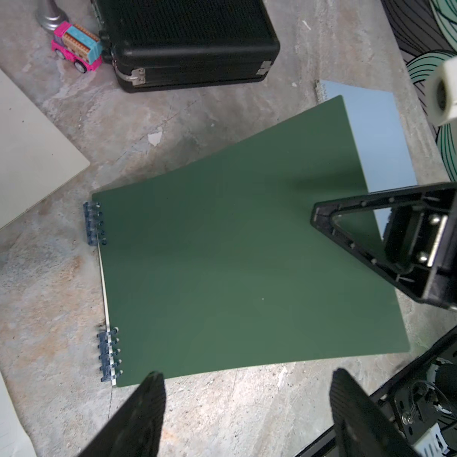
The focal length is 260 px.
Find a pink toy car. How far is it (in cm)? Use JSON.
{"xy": [75, 45], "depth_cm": 27.1}
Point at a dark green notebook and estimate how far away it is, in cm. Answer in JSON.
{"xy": [230, 288], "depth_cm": 21.4}
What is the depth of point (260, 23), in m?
0.333
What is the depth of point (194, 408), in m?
0.278
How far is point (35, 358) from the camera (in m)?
0.238
